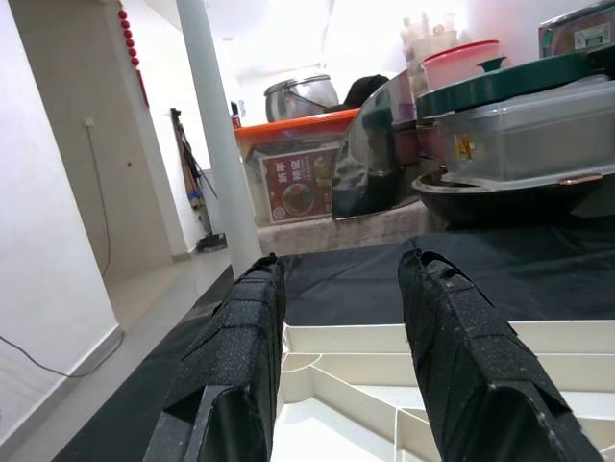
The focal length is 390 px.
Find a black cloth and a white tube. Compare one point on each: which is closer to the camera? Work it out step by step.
Black cloth: pixel (539, 273), depth: about 53.8 cm
White tube: pixel (232, 185), depth: about 39.8 cm
Comparison: 39.8 < 53.8
Closer: white tube
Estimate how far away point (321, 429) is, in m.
0.326
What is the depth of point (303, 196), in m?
1.098
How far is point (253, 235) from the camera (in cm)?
41.9
